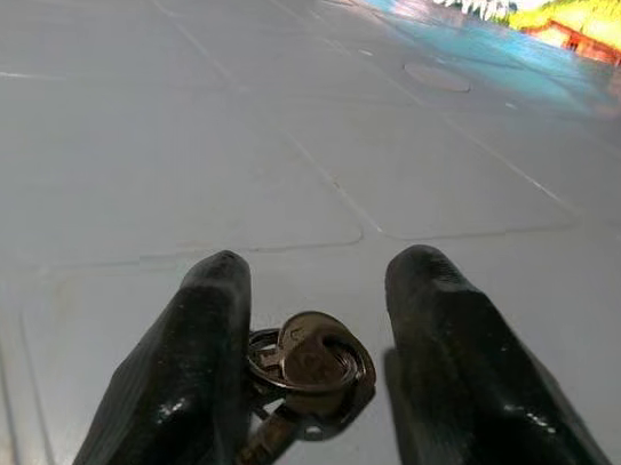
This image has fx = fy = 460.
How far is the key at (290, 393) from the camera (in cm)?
10.0
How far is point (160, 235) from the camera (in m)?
0.130
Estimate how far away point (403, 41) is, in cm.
39.5
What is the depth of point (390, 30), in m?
0.423
